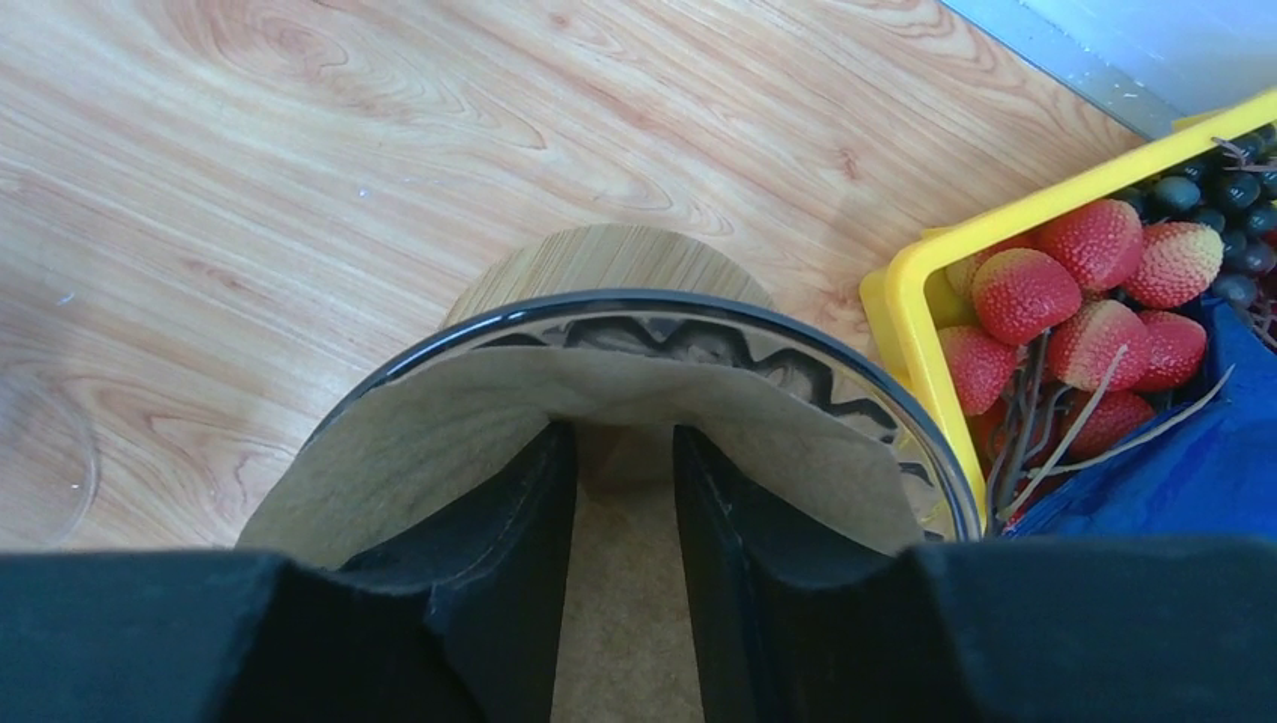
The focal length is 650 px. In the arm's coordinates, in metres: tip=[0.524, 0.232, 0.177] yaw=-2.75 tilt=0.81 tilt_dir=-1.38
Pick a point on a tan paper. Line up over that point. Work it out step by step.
Tan paper: pixel (432, 430)
Spot straight below the gripper: (606, 435)
Gap right in the image ~ -0.035 m
Gap up in the image ~ 0.009 m
Image right, in the arm's axes = (cos(yaw), sin(yaw)) = (cos(-2.75), sin(-2.75)) = (-0.924, -0.382)
Image up, in the arm's axes = (-sin(yaw), cos(yaw)) = (0.382, -0.924)
Move = gap right * image right + gap up * image up = -0.035 * (-0.924, -0.382) + 0.009 * (0.382, -0.924) = (0.036, 0.005) m
Goal = tip + move = (0.524, 0.232) + (0.036, 0.005) = (0.560, 0.237) m
Length of the move = sqrt(0.036**2 + 0.005**2) = 0.036 m
Already lined up (within 0.02 m)? 0.036 >= 0.02, so no
